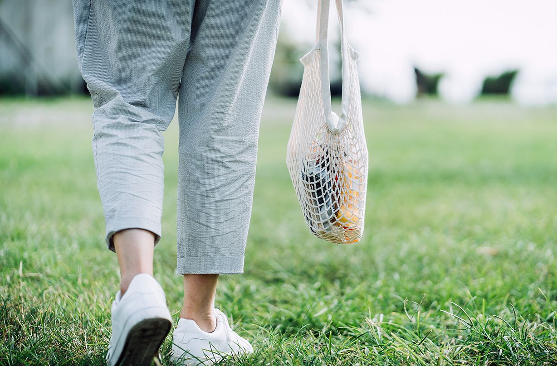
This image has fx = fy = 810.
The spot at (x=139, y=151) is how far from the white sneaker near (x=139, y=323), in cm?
31 centimeters.

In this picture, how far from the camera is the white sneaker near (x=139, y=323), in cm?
131 centimeters.

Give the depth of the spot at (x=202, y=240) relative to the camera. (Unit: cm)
151 centimeters.

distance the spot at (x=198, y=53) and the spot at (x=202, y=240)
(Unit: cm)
35 centimeters.

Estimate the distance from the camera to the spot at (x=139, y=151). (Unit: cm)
144 centimeters.

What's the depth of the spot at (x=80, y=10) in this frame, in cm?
150 centimeters.

